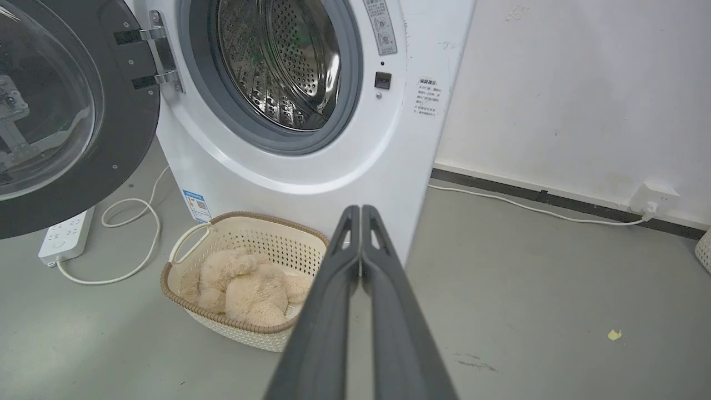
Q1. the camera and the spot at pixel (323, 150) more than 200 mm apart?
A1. yes

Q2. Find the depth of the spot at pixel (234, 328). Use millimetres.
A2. Depth: 448 mm.

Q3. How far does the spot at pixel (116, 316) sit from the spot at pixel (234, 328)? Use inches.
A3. Estimated: 13.7 in.

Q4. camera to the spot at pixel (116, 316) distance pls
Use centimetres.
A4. About 57.4 cm.

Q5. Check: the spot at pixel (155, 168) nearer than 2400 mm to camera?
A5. yes

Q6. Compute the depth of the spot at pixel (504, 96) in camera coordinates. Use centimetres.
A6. Close to 79.1 cm.

